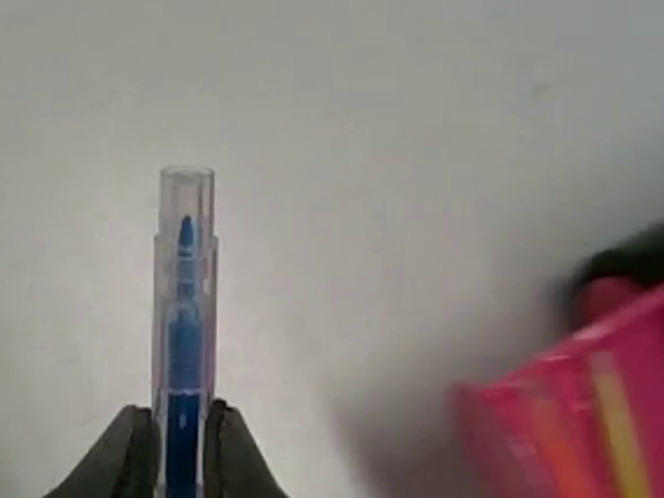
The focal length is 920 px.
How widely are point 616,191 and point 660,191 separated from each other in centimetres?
2.2

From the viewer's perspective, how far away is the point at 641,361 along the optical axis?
32.0 cm

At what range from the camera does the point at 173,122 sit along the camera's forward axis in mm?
370

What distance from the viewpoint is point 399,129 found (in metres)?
0.397

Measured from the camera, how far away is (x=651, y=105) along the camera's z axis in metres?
0.434

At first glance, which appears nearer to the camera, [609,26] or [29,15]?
[29,15]

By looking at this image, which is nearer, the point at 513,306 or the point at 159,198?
the point at 159,198

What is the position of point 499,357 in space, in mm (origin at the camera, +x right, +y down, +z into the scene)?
(68, 45, 385)

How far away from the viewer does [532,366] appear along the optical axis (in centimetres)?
28.4

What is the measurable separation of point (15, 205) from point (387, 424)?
0.170 m

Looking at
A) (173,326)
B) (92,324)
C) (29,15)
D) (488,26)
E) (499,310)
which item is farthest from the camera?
(488,26)

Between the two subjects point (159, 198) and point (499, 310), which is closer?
point (159, 198)

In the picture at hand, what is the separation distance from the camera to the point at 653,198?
1.387 feet

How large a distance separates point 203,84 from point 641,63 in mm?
201

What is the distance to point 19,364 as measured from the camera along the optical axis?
0.330m

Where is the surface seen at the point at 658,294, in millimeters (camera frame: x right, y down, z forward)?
(100, 15, 295)

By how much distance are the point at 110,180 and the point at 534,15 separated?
20.4cm

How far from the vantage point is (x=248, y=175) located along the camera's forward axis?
37.3 centimetres

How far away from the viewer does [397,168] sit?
0.392 metres

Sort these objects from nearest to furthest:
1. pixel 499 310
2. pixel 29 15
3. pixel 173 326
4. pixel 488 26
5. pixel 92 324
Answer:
1. pixel 173 326
2. pixel 92 324
3. pixel 29 15
4. pixel 499 310
5. pixel 488 26

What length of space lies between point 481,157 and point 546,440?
0.532 feet

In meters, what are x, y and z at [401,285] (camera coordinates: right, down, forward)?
(0.028, 0.015, 0.381)

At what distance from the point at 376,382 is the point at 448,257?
62 mm
